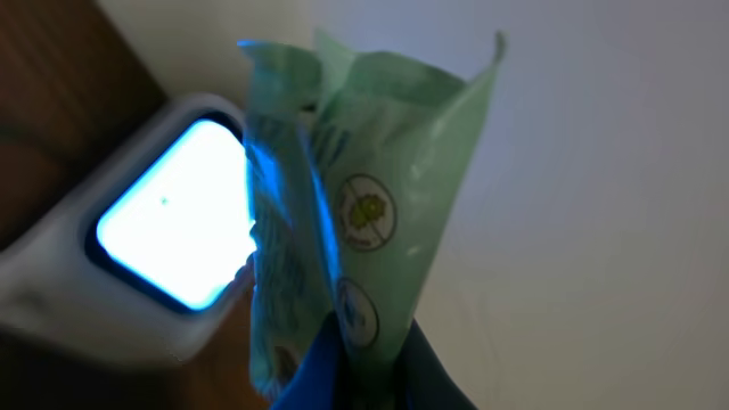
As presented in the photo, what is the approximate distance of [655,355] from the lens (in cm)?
32.8

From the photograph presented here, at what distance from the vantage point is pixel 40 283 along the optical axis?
0.142m

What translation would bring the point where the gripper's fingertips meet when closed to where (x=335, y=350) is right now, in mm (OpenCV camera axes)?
(-5, -6, -24)

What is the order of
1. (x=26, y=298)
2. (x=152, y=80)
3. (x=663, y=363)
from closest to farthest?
(x=26, y=298) < (x=152, y=80) < (x=663, y=363)

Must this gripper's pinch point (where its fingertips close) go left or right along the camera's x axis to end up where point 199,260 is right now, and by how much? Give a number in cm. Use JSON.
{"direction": "left", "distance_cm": 8.1}

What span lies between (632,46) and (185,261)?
0.815ft

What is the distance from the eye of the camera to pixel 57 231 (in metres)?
0.140

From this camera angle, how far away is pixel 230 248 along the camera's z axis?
19.8 cm

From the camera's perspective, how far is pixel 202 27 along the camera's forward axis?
22.6cm

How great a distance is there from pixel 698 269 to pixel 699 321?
62 mm

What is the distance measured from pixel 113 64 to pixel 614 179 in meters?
0.322

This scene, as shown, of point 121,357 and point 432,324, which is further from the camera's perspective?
point 432,324

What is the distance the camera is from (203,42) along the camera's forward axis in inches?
9.10

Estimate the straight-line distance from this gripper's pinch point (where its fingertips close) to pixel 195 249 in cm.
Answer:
12.1

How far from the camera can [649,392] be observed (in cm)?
36.2

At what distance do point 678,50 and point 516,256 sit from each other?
0.159 metres

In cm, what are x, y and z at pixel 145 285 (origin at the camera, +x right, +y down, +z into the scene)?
(-9.8, 3.7, 16.7)

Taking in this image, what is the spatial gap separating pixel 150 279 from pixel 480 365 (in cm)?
35.0

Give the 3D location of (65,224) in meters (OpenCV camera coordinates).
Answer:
(-0.115, 0.008, 0.142)

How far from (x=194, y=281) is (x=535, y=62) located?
20.9 cm

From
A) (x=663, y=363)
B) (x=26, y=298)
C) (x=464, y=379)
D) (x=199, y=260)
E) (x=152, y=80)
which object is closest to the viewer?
(x=26, y=298)

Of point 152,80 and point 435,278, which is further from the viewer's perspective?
point 435,278

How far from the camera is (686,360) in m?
0.325

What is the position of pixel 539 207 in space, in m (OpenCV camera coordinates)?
(0.121, 0.003, 0.251)

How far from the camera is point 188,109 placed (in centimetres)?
17.4

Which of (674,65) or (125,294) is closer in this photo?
(125,294)

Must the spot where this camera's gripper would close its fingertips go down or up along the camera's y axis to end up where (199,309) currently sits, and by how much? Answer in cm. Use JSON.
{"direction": "down", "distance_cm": 2.0}
